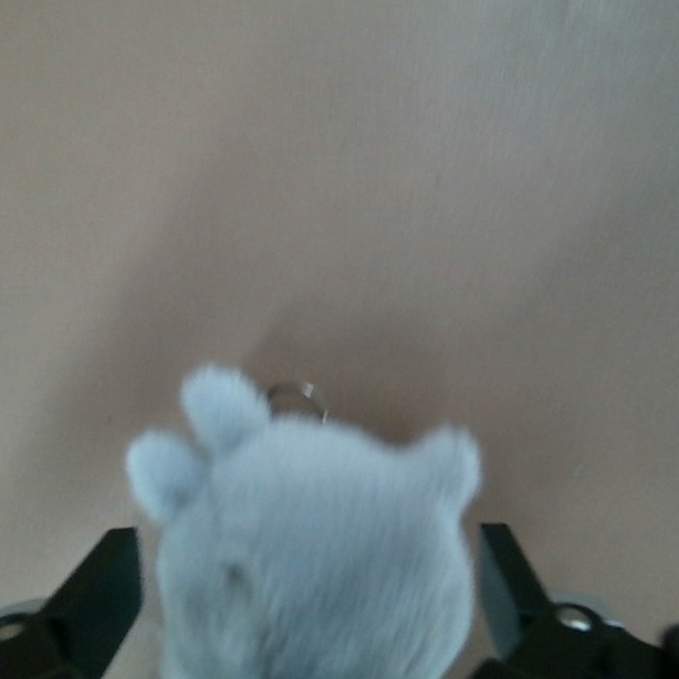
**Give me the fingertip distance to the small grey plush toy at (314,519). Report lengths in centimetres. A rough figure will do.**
2 centimetres.

